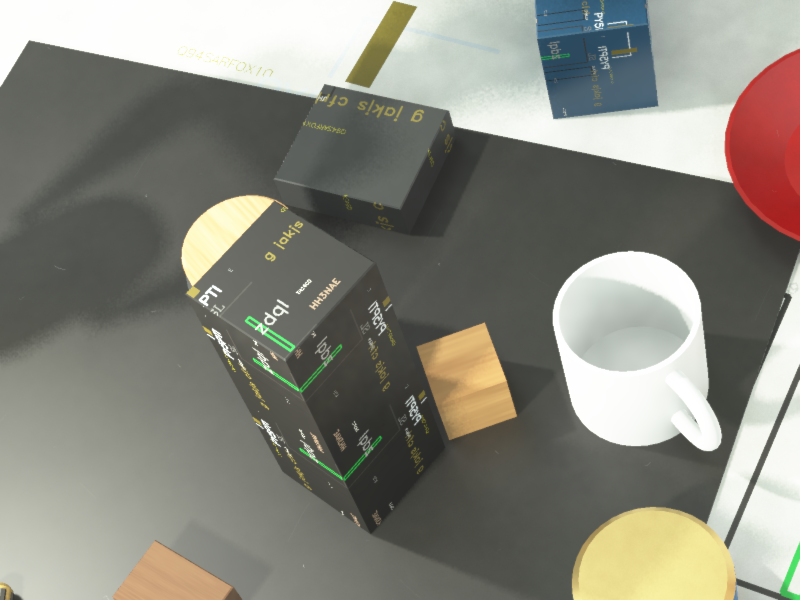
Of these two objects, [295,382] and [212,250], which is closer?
[295,382]

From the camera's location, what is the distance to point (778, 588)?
0.956 meters

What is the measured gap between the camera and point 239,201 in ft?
3.305

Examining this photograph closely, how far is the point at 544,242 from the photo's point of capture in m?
1.102

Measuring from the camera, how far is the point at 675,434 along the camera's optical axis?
101.3cm

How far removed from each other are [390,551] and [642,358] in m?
0.184

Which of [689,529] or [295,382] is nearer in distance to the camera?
[295,382]

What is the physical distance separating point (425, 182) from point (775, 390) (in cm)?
25.8

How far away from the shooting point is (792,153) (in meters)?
1.097

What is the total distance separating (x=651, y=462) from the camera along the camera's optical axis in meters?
1.008

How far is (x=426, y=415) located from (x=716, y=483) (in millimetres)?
165

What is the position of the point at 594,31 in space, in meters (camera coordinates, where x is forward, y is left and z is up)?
(1.083, -0.117, 0.162)

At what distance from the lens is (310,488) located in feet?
3.391

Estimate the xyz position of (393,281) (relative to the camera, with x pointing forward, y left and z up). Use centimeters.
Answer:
(110.9, 0.4, 1.1)

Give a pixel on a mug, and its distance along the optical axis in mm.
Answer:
(635, 334), 1050 mm

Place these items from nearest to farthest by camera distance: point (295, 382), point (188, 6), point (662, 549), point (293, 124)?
point (295, 382) < point (662, 549) < point (293, 124) < point (188, 6)

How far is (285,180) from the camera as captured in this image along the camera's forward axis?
44.53 inches

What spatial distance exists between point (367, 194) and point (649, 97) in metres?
0.190
